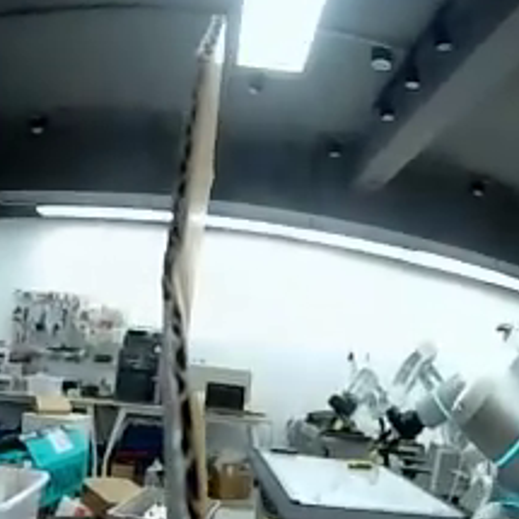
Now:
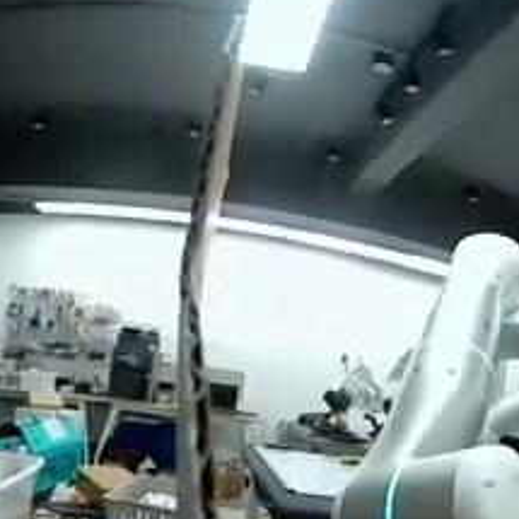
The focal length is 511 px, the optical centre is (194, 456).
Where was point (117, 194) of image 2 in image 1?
[118, 196]
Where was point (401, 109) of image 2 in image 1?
[402, 105]
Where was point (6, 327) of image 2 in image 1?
[11, 332]
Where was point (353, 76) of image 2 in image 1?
[352, 72]
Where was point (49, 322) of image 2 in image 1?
[55, 325]
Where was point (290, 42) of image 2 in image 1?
[286, 41]
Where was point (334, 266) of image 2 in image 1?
[338, 263]
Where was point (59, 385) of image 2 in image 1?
[66, 388]
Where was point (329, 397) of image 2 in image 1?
[334, 402]
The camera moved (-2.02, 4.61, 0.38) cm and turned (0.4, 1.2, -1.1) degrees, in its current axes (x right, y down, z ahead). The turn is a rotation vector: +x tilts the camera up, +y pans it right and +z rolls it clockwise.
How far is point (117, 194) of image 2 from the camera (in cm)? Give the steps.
Same point in image 1: (118, 196)
Lens distortion: too large to triangulate
Depth by eye ~ 434.2 cm
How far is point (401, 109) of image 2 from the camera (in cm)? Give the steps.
Same point in image 1: (402, 105)
Lens distortion: too large to triangulate
Depth by eye ~ 269.0 cm
